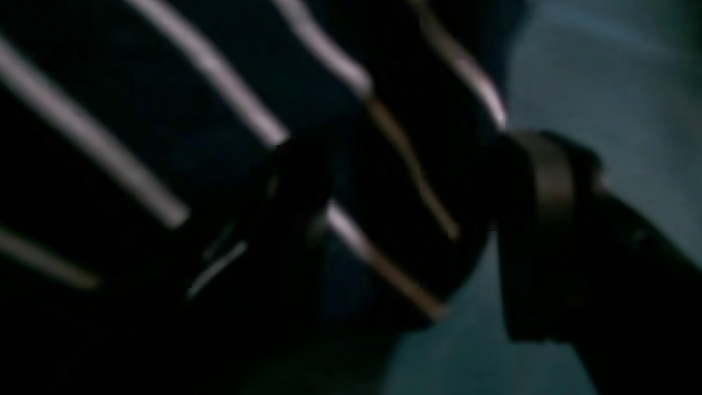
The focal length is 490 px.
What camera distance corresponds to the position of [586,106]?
0.519 feet

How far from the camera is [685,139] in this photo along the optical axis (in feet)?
0.541

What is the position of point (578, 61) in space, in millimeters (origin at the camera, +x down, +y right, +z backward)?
(-47, 78, -158)

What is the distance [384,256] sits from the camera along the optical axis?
141 millimetres

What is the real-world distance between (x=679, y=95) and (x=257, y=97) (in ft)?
0.491

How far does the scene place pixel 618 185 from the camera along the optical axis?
0.160 metres

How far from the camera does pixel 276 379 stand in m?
0.139

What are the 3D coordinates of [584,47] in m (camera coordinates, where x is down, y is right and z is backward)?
(-0.052, 0.081, -0.159)

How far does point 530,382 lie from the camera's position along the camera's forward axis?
15.2cm

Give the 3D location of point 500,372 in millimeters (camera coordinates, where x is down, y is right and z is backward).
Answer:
(57, 49, -150)

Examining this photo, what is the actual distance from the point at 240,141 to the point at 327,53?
35mm

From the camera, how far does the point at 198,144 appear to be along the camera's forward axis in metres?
0.137

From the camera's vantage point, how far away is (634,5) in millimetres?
163

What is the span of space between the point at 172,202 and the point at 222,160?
0.66 inches

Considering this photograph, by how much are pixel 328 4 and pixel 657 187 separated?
0.425ft

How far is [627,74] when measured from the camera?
16.2cm

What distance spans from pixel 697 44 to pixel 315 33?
0.470 ft
